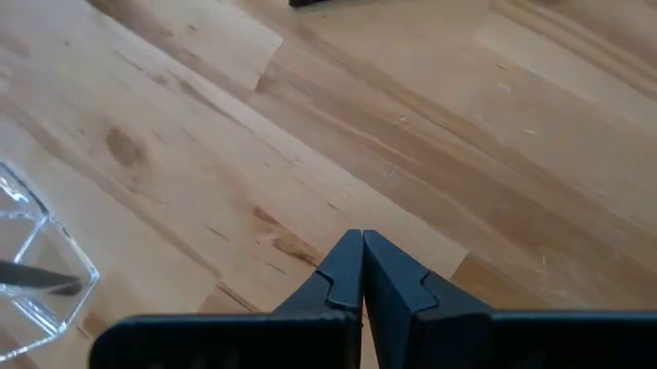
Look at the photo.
* **nearer the camera, the point at [184, 226] or the point at [579, 29]:** the point at [579, 29]
* **more remote of the point at [319, 293] and the point at [279, 44]:** the point at [279, 44]
* **the point at [25, 68] depth:** 23 centimeters
* **camera depth of the point at [387, 202]:** 17 centimeters
* **depth reading for the point at [612, 244]:** 15 centimeters
* **the point at [319, 293] to the point at [579, 29] straight line:** 18 centimeters
